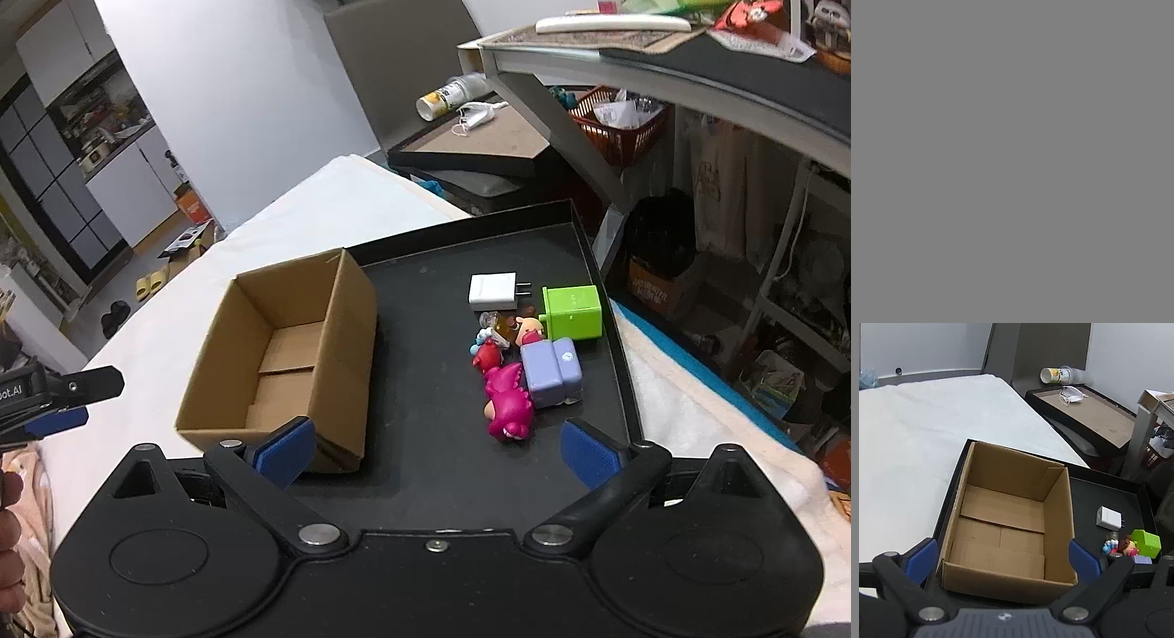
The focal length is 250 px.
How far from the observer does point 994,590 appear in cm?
27.5

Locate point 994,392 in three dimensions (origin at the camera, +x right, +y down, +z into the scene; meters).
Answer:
(-0.066, -0.272, 0.723)

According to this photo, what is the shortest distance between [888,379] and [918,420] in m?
1.182

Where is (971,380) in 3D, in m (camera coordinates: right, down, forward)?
(-0.145, -0.327, 0.742)

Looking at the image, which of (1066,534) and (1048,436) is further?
(1048,436)

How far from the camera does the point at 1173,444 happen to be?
74.5cm

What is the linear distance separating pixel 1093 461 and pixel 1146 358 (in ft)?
1.814

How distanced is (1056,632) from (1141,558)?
1.329 ft

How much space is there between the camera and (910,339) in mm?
1312

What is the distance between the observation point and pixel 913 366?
1.473 meters

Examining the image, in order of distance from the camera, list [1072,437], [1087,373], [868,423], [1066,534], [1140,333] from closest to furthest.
[1066,534]
[868,423]
[1072,437]
[1140,333]
[1087,373]

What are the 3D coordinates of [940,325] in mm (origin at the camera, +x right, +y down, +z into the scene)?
(-498, -1041, 1351)

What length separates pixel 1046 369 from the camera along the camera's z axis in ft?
2.939

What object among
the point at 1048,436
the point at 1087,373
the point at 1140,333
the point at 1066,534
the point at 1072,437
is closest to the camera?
the point at 1066,534

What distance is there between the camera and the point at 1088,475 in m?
0.524

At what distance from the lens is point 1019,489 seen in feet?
1.442

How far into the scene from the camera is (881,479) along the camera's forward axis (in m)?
0.401

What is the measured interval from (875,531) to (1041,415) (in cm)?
59.9

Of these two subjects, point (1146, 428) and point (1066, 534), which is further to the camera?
point (1146, 428)

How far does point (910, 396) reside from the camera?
0.605 meters

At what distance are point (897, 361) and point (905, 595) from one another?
5.698 feet

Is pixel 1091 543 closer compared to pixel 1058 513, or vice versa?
pixel 1058 513

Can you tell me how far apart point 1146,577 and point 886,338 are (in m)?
1.705
